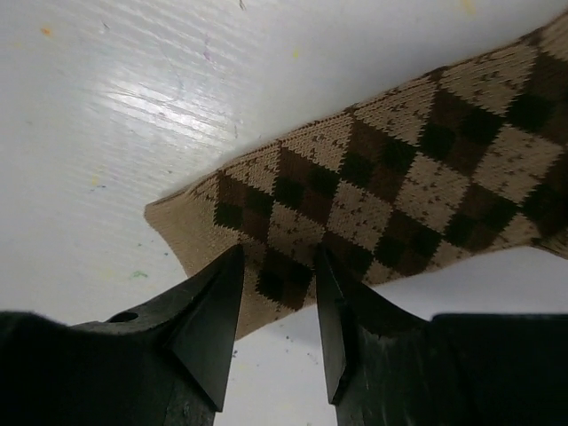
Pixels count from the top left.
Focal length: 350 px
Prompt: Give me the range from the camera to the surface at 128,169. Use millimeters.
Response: 151 millimeters

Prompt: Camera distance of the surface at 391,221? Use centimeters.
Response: 14.2 centimeters

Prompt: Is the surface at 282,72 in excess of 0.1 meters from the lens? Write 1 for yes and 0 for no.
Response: 1

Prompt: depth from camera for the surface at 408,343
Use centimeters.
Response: 4.0 centimeters

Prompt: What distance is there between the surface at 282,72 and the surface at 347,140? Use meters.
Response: 0.035 meters

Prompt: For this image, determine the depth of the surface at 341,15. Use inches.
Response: 4.7 inches

